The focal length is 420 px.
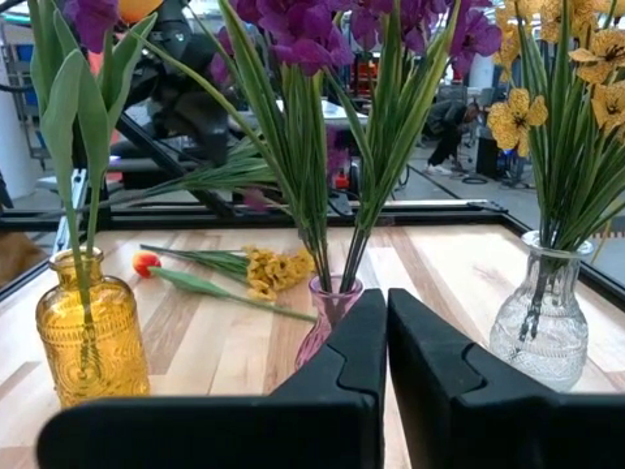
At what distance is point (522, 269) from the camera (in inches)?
23.33

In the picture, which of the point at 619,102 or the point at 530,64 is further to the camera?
the point at 530,64

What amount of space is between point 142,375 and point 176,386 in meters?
0.03

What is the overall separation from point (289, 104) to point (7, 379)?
35.8 cm

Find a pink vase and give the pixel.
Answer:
(328, 319)

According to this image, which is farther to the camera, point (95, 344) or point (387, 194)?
point (95, 344)

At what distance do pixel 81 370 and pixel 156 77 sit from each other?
29.4 centimetres

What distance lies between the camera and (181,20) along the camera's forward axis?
46.1cm

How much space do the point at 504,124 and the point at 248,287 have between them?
1.252 ft

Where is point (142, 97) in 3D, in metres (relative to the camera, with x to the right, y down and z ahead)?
(-0.181, -0.147, 0.465)

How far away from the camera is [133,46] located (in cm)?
27.1

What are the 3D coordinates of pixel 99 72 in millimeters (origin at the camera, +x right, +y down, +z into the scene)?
(-128, -98, 264)

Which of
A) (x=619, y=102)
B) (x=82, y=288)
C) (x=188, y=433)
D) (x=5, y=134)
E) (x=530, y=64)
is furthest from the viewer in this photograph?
(x=5, y=134)

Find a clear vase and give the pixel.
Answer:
(542, 319)

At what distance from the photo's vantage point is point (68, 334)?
11.96 inches

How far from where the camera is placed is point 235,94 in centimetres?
45.8

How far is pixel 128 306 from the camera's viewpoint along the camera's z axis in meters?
0.33

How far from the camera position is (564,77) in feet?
0.83

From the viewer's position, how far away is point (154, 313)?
0.49 meters
